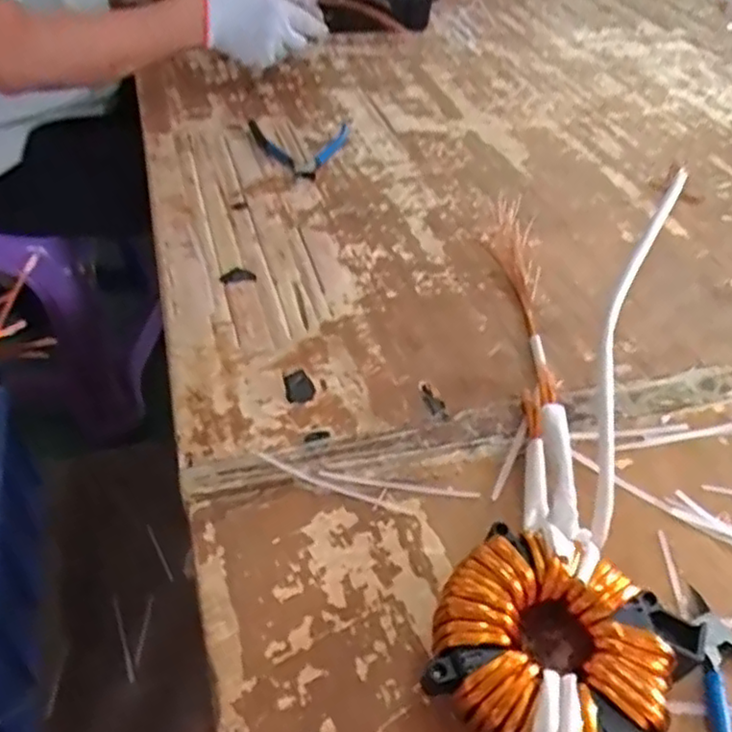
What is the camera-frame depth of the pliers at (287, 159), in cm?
84.5
